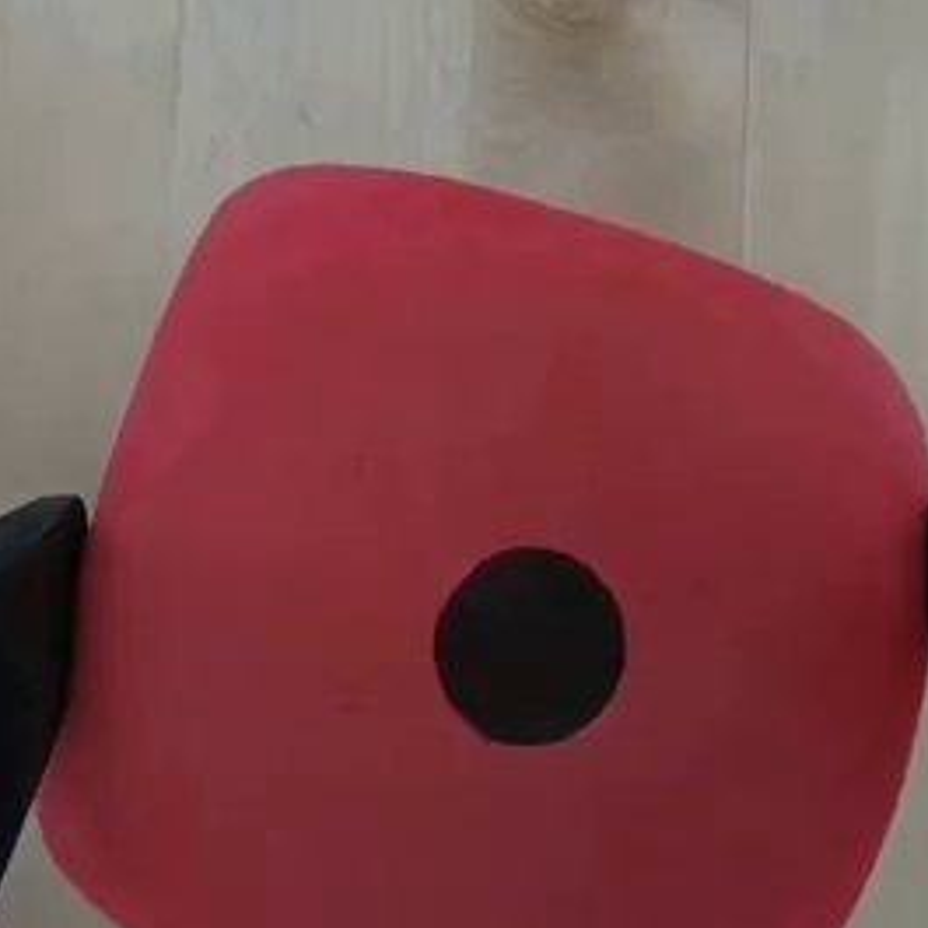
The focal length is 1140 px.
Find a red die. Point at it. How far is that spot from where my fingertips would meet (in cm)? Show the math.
Where the fingertips would meet: pixel (493, 552), depth ~ 11.0 cm
Red die: pixel (492, 604), depth ~ 10.0 cm
Ahead = object depth - fingertip depth = 10.0 - 11.0 = -1.0 cm
Right of the fingertips ~ -0.1 cm
Down from the fingertips ~ 0.3 cm
Straight-line distance = sqrt(ahead**2 + right**2 + down**2) = sqrt((-1.0)**2 + (-0.1)**2 + 0.3**2) = 1.0 cm
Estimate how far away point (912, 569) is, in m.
0.103
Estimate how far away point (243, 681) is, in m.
0.098
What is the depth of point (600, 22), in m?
0.171
